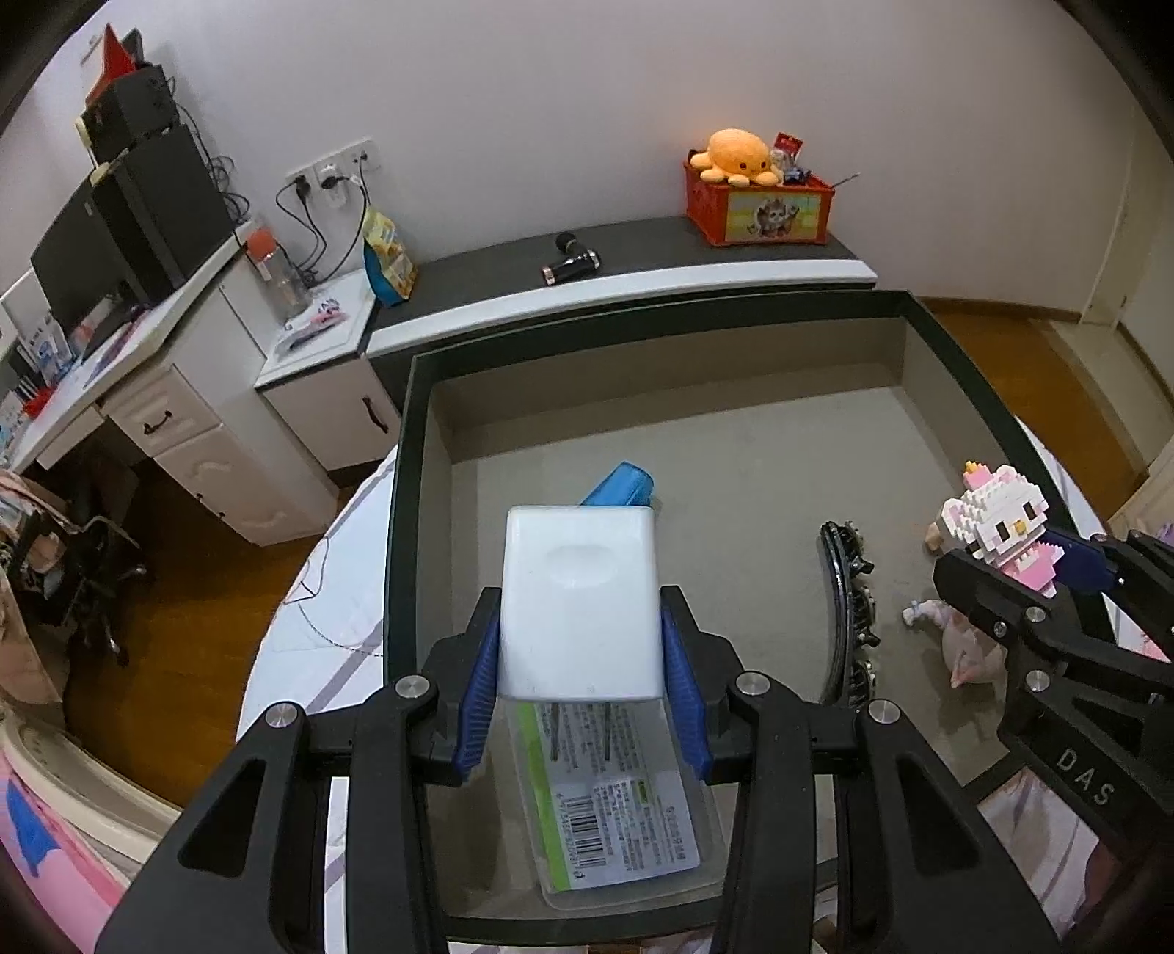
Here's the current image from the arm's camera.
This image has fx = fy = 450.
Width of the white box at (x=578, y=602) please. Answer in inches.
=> ~1.4 inches
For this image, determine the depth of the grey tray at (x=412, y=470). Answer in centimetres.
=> ~17.3 centimetres
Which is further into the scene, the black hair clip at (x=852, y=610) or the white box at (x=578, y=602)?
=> The black hair clip
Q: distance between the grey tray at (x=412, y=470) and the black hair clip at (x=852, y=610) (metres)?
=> ~0.183 metres
